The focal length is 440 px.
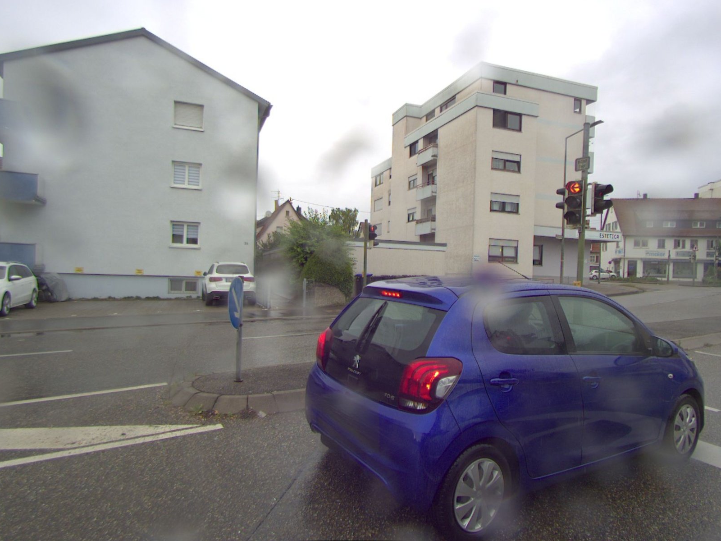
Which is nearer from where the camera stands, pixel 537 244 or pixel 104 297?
pixel 104 297

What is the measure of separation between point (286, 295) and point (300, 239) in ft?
15.7

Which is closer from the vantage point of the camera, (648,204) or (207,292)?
(207,292)

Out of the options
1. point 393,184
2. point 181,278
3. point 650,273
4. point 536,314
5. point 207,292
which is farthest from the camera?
point 650,273

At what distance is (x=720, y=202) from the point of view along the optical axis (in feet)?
231

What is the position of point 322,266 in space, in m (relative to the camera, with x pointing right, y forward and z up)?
(-1.45, 16.87, 0.14)

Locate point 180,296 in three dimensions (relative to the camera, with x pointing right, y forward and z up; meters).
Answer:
(-8.12, 19.91, -1.13)

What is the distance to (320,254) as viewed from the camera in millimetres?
17193

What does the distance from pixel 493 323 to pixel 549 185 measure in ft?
116

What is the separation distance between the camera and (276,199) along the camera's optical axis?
226 ft

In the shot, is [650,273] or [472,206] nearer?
[472,206]

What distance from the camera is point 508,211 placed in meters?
31.2

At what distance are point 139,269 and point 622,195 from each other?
3032 inches

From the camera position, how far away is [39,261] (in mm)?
18128

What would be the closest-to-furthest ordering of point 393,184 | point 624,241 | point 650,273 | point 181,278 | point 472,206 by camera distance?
point 181,278
point 472,206
point 393,184
point 650,273
point 624,241

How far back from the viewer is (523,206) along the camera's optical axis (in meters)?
31.6

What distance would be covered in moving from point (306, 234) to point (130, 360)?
950 centimetres

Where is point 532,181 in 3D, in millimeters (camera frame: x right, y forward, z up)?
(13131, 34102, 6549)

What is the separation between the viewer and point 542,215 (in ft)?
113

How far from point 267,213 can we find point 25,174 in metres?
53.9

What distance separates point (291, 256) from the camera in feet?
60.7

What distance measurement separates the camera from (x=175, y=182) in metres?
20.1

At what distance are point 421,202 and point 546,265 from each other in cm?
1091
